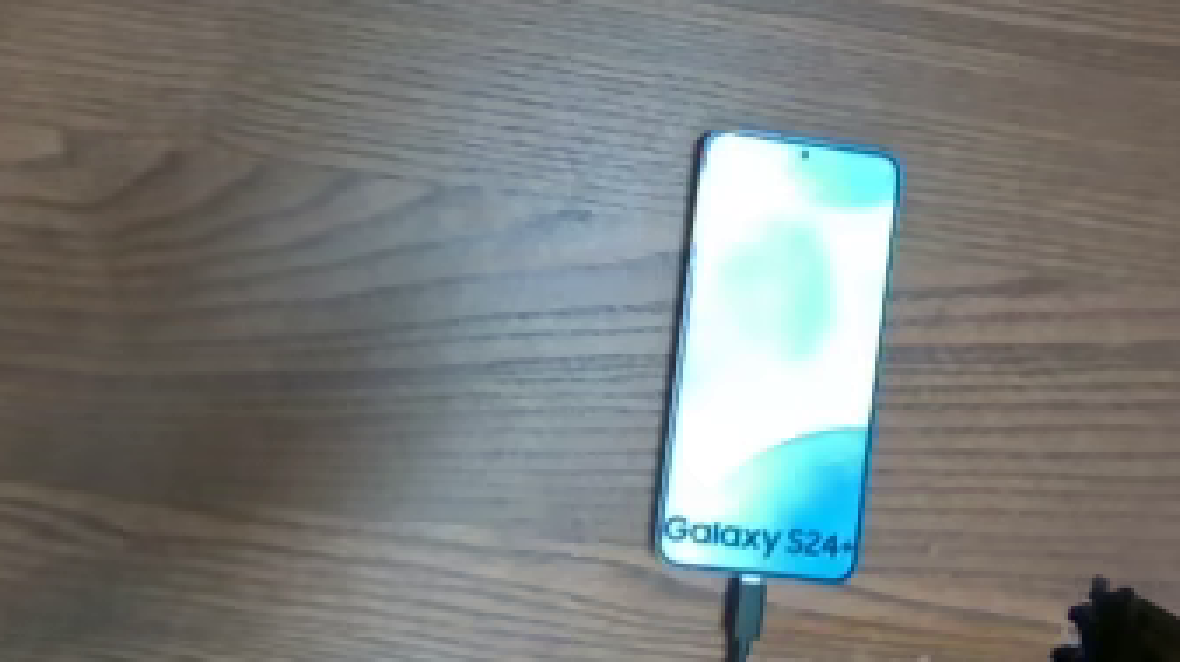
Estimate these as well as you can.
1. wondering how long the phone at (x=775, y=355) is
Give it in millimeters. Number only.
158
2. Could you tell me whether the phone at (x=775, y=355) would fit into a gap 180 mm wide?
yes
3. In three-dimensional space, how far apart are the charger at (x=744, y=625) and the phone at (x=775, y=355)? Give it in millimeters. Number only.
98
